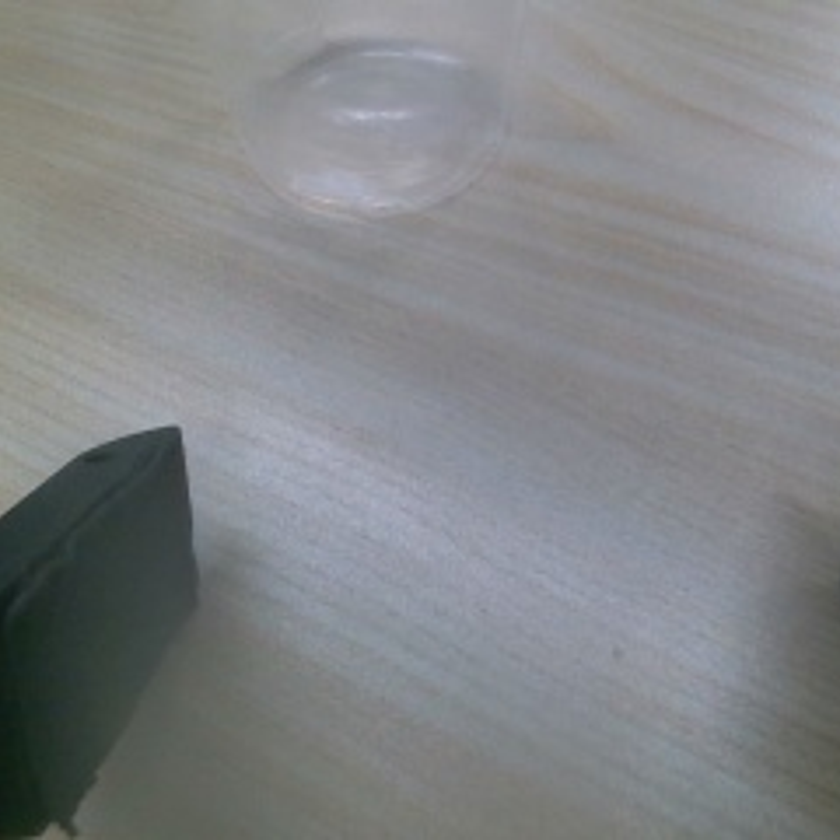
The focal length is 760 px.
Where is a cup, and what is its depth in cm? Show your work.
Position in the image: (369, 103)
Edges: (236, 108), (505, 108)
Size in the image = 505 - 236 = 269 px
Physical size: about 5.3 cm
Distance from the camera = focal length * physical size / size in the image = 760 * 5.3 / 269 = 15.0 cm
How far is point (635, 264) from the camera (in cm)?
13.1
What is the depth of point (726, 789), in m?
0.093
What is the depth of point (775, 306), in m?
0.127
